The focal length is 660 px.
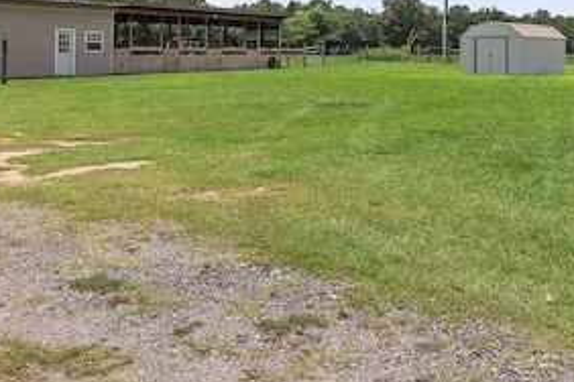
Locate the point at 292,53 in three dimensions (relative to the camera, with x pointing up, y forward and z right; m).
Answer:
(8.40, 39.59, 0.33)

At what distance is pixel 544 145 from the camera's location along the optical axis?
28.6 feet

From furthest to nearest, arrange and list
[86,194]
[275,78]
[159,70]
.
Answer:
1. [159,70]
2. [275,78]
3. [86,194]

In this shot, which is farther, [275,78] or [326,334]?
[275,78]

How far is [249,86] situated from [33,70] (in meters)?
12.7

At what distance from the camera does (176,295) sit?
4.10 meters

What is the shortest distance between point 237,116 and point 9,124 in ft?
13.5

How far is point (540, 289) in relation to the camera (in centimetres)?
407

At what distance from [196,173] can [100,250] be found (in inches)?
113

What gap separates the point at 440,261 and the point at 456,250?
0.27 meters

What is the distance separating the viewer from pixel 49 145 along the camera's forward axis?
32.9ft

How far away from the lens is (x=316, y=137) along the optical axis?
33.5 feet

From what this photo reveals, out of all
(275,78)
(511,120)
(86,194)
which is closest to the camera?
(86,194)

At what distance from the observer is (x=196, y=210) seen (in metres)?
6.14

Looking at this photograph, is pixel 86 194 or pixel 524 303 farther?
pixel 86 194

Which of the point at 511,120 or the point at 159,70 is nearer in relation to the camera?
the point at 511,120

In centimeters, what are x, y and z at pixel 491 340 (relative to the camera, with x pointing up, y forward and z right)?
(-75, 341, 104)

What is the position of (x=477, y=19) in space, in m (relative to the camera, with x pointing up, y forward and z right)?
(19.44, 71.65, 21.58)

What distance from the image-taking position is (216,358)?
129 inches

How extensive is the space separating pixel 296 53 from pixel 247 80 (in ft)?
59.6

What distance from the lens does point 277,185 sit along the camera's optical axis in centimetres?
708

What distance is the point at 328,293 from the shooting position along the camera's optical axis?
13.4 feet

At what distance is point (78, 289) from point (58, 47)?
27.0 metres
